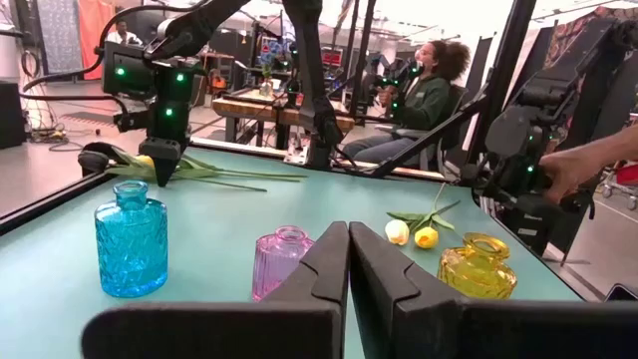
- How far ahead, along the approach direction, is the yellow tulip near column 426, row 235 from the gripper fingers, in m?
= 0.337
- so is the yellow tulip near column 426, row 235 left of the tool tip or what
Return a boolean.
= False
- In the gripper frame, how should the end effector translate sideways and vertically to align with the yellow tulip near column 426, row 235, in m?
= right: 0.148, down: 0.188
